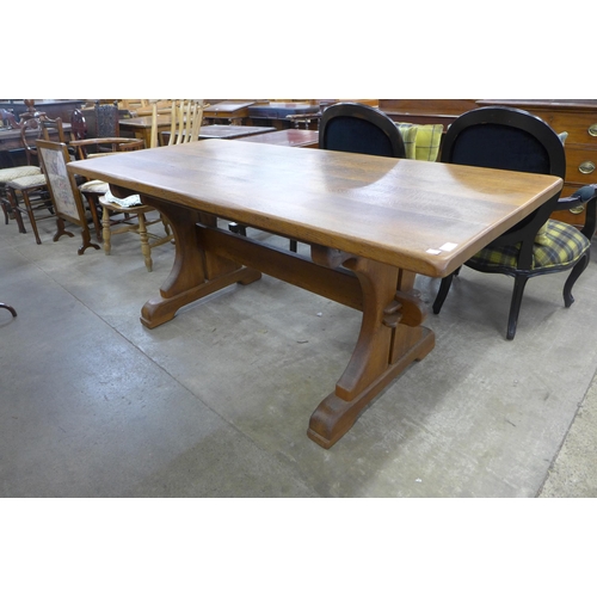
### Give me the depth of the black upholstered chair at (359, 130).
A: 2.8 m B: 4.1 m
A

### camera to the carved table support at (371, 345) distance pls
A: 0.5 m B: 0.2 m C: 2.2 m D: 1.0 m
C

### For this photo, is the green tartan cushion at (543, 251) or the table top at (337, 197) closer to the camera?
A: the table top B: the green tartan cushion
A

### Report the depth value at the spot at pixel (332, 317).
A: 2.9 m B: 4.6 m
A

### At what distance from the camera does the spot at pixel (448, 391) appear?
A: 3.4 m B: 2.4 m
B

### The spot at pixel (131, 344) closer than 1.7 m to the lens?
A: No B: Yes
A

